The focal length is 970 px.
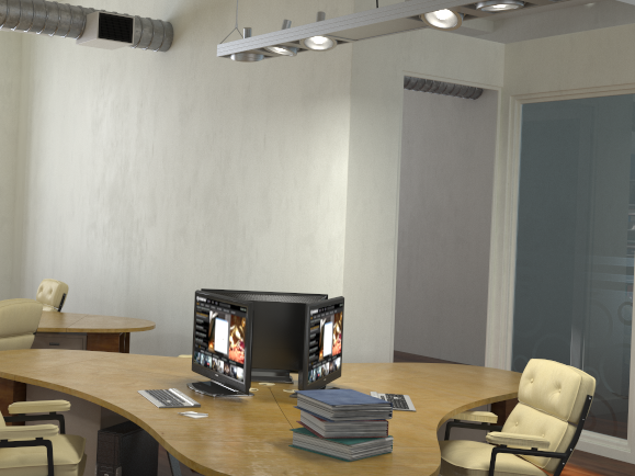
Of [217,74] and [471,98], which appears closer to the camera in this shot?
[217,74]

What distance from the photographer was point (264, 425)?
188 inches

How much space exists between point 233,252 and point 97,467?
337 centimetres

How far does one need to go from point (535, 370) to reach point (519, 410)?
26cm

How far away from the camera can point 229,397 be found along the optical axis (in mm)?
5460

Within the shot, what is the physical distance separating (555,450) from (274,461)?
188cm

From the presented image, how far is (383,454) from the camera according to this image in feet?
14.2

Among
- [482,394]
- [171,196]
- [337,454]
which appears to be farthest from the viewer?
[171,196]

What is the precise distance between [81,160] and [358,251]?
4917 millimetres

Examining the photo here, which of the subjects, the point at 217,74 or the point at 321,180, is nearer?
the point at 321,180

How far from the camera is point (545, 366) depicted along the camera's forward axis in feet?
18.6

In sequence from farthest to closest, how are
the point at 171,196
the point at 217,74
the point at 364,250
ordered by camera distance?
1. the point at 171,196
2. the point at 217,74
3. the point at 364,250

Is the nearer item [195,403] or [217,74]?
[195,403]

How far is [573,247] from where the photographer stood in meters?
8.36

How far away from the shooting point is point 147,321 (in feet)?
29.9

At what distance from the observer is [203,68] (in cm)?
941

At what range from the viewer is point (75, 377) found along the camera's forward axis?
19.0ft

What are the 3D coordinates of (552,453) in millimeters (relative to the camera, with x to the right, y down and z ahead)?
(1215, 1126, 5277)

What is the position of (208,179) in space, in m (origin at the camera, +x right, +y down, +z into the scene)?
(-1.05, -0.56, 9.28)

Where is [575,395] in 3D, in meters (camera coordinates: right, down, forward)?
(1.35, 0.83, 5.33)

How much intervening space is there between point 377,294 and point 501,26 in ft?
19.4

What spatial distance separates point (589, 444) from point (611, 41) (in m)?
3.23

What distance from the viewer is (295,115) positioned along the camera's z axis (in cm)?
827
